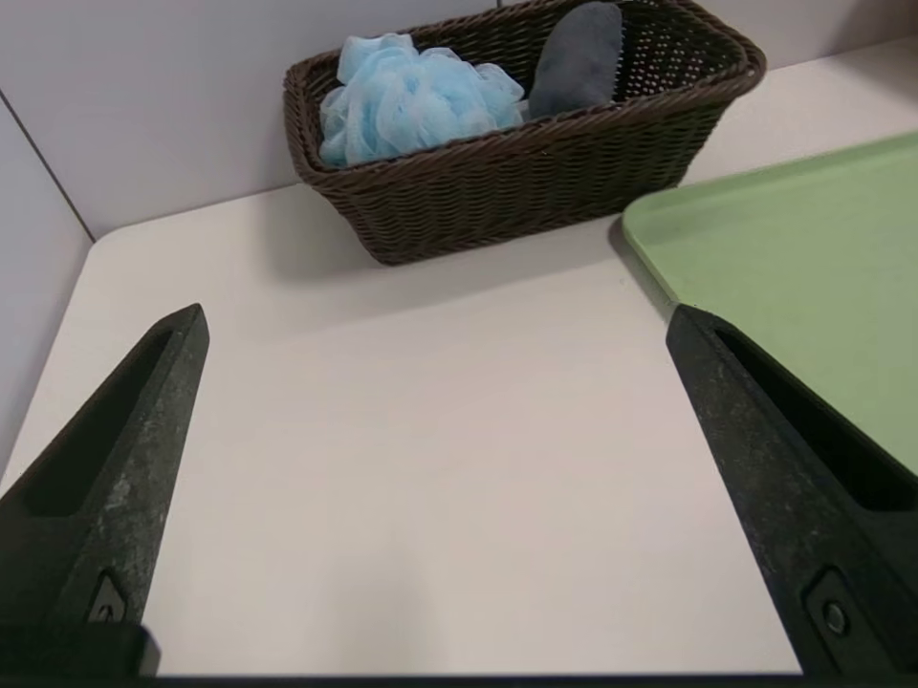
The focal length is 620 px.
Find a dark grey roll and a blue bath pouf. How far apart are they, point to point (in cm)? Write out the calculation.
Dark grey roll: at (578, 56), depth ≈ 42.9 cm
Blue bath pouf: at (411, 95), depth ≈ 38.8 cm
Offset in the image plane ≈ 12.6 cm
Depth offset = 42.9 − 38.8 = 4.1 cm
Straight-line distance = √(offset in the image plane² + depth offset²) = √(12.6² + 4.1²) = 13.3 cm
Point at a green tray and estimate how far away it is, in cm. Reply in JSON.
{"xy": [846, 258], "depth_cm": 36.5}
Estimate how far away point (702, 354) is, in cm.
10.8
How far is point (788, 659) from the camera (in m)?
0.233
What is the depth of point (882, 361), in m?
0.312
